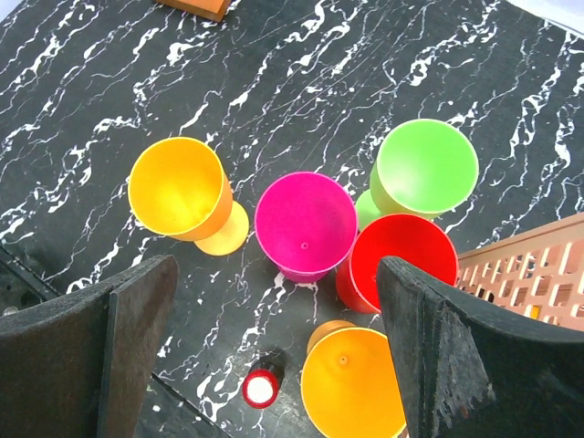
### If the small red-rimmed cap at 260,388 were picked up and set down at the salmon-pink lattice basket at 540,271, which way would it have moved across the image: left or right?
right

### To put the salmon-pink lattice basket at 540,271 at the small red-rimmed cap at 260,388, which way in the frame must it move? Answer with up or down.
down

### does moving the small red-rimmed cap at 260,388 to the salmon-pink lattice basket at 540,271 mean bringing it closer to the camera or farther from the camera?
closer

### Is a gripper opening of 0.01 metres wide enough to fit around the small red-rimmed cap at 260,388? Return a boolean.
False

